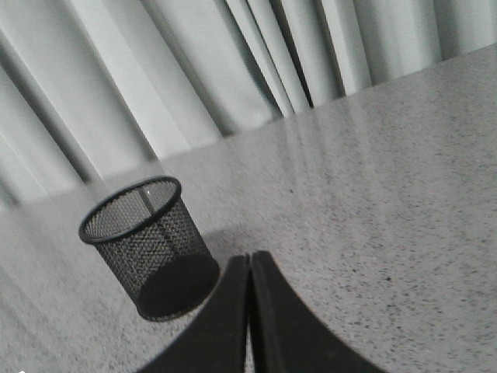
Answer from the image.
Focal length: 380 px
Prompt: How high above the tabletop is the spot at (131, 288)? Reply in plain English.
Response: Relative to the tabletop, the height of the spot at (131, 288) is 4.0 centimetres.

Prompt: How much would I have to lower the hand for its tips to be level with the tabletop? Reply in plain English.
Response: The tool tip's height over the tabletop is 14.2 centimetres.

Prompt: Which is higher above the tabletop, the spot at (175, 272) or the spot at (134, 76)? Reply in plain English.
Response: Of the spot at (175, 272) and the spot at (134, 76), the spot at (134, 76) is higher.

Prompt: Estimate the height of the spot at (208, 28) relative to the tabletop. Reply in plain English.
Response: Measured up from the tabletop, the spot at (208, 28) is at 17.5 centimetres.

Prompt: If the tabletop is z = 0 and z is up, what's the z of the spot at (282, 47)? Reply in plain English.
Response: The spot at (282, 47) is 10.7 centimetres above the tabletop.

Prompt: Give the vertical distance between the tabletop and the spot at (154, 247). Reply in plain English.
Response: Relative to the tabletop, the height of the spot at (154, 247) is 7.0 centimetres.

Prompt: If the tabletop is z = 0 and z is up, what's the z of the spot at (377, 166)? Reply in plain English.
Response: Relative to the tabletop, the height of the spot at (377, 166) is 0.0 centimetres.

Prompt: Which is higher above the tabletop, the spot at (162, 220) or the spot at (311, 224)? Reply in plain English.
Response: The one that's higher is the spot at (162, 220).

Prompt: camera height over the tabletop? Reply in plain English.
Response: The lens's height over the tabletop is 22.0 centimetres.

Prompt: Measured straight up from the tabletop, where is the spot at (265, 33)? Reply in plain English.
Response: Measured up from the tabletop, the spot at (265, 33) is at 13.7 centimetres.

